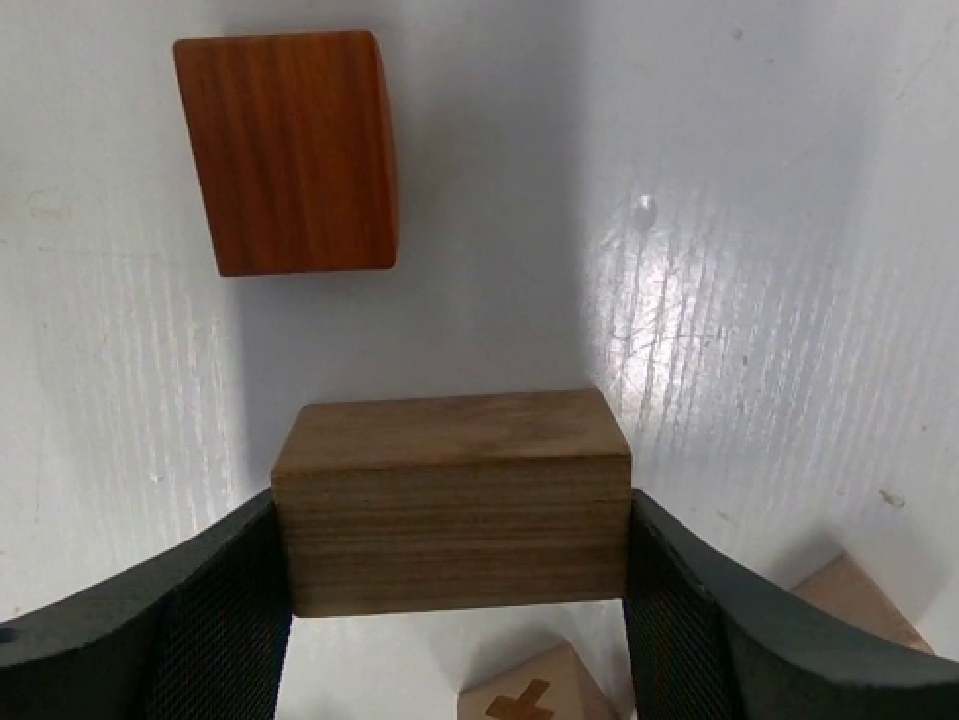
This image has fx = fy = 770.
Operator: If we want the reddish-brown block at column 287, row 112 and the dark brown block at column 465, row 503 less likely to touch, which way should the reddish-brown block at column 287, row 112 be nudged sideways in the picture, left or right?
Robot: left
Operator: After img = np.flipud(img), which side of the dark brown block at column 465, row 503 is the reddish-brown block at column 287, row 112 on, right or left?
Robot: left
Operator: With a gradient filter shading the upper part of the frame, which of the dark brown block at column 465, row 503 or the reddish-brown block at column 287, row 112 receives heavier shading?
Robot: the reddish-brown block
